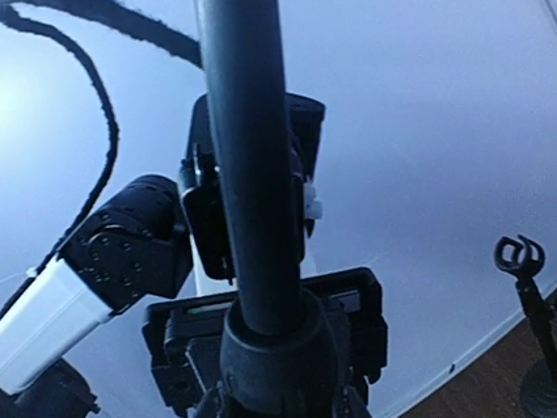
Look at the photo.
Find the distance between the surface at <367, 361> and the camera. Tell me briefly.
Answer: About 19.1 cm from the camera.
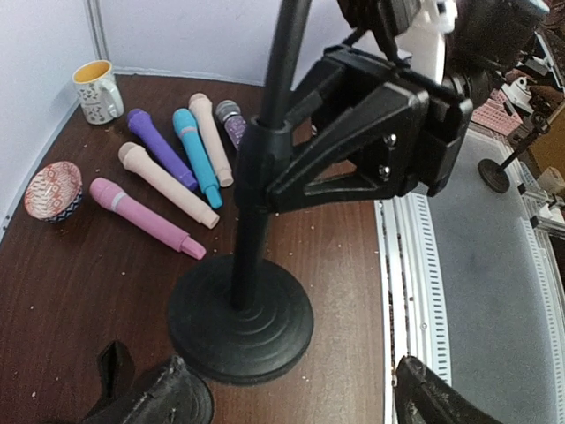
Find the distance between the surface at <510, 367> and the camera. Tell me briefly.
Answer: About 42.2 cm from the camera.
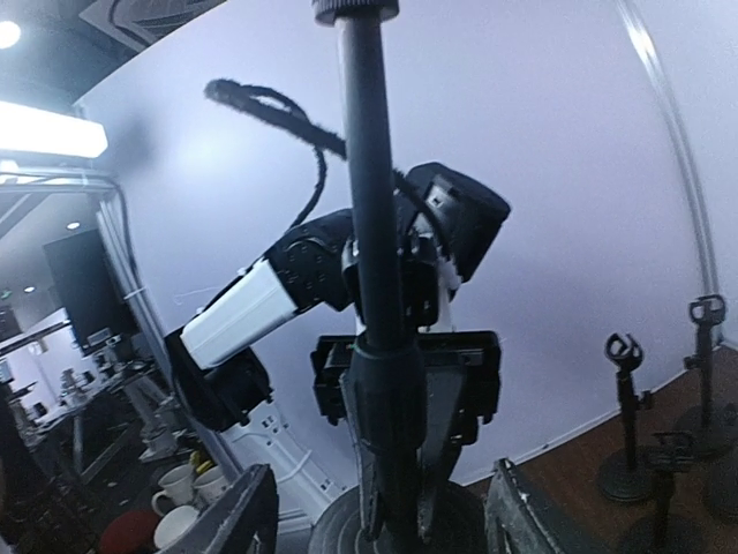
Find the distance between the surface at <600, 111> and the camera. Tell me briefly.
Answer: About 55.3 cm from the camera.
